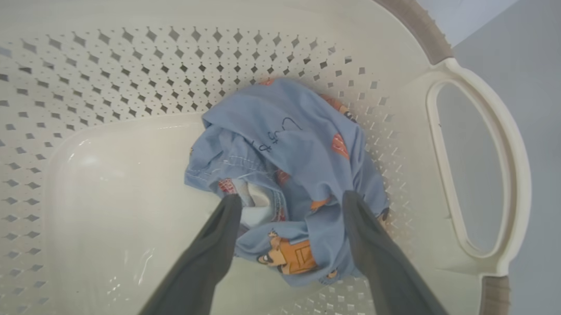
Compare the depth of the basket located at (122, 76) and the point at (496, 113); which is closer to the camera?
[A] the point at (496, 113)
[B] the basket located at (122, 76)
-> [A] the point at (496, 113)
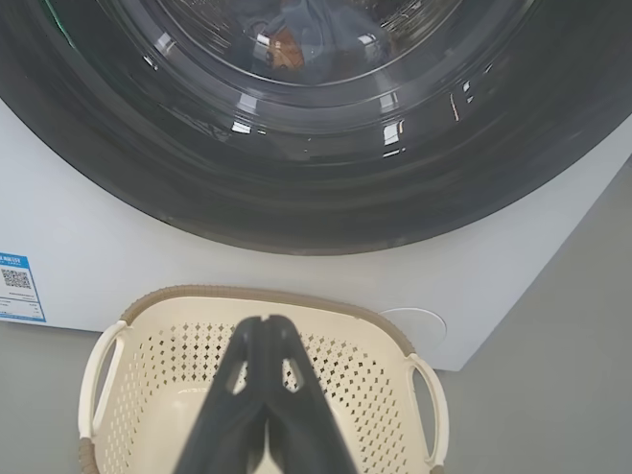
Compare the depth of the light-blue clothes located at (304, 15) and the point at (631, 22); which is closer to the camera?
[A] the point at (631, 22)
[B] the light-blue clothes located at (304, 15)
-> [A] the point at (631, 22)
